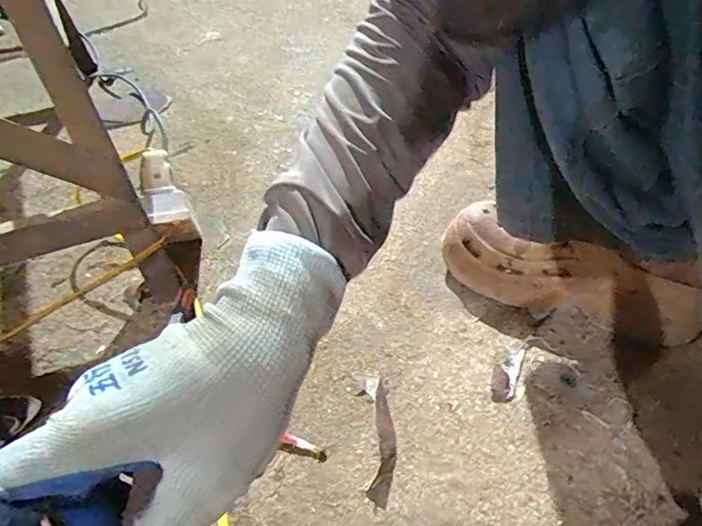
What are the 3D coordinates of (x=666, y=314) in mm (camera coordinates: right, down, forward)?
(295, 48, 488)

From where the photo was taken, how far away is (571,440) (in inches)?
17.14

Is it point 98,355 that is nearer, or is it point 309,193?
point 309,193

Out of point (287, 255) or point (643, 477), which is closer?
point (287, 255)

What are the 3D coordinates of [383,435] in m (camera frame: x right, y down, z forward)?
(0.026, 0.140, 0.428)

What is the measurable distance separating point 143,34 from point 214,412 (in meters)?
1.14

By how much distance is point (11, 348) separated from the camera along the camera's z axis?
48.5cm

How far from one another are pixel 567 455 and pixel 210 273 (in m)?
0.40

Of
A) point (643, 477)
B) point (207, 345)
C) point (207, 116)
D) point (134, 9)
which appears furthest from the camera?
point (134, 9)

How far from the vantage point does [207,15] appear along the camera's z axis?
4.091 ft

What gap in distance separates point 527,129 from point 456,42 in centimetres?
15.3

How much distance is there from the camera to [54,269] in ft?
1.89

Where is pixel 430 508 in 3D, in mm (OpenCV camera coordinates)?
(60, 183, 396)

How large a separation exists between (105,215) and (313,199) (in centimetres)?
33.0

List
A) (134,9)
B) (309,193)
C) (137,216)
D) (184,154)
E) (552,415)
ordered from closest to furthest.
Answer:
1. (309,193)
2. (552,415)
3. (137,216)
4. (184,154)
5. (134,9)

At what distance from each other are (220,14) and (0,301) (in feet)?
3.08

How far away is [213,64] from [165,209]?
60.9 centimetres

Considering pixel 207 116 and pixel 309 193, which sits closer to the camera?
pixel 309 193

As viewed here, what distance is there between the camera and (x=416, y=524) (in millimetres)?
388

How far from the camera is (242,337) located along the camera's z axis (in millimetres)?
213

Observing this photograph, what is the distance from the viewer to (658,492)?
0.40 metres

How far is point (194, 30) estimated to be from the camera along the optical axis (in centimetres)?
117.2

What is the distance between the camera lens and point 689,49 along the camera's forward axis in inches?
11.59
